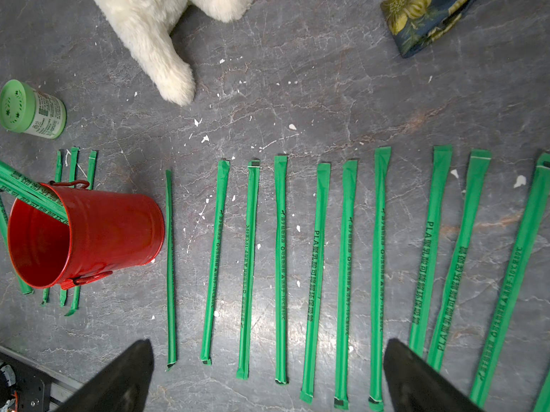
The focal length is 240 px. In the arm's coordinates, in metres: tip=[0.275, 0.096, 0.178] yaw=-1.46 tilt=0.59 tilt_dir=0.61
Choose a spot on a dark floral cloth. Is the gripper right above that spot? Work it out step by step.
Dark floral cloth: at (418, 20)
Going straight down, the gripper lands at: (321, 273)
Gap right in the picture ~ 0.088 m
Gap up in the picture ~ 0.217 m
Picture right, in the arm's axes = (cos(yaw), sin(yaw)) = (cos(-1.46), sin(-1.46)) = (0.111, -0.994)
Picture up, in the arm's axes = (-sin(yaw), cos(yaw)) = (0.994, 0.111)
Move = gap right * picture right + gap up * picture up = 0.088 * (0.111, -0.994) + 0.217 * (0.994, 0.111) = (0.225, -0.063) m
Goal = tip + move = (0.275, 0.096) + (0.225, -0.063) = (0.500, 0.033) m
Length of the move = sqrt(0.225**2 + (-0.063)**2) = 0.234 m
Lined up (within 0.02 m)? 0.234 >= 0.02, so no
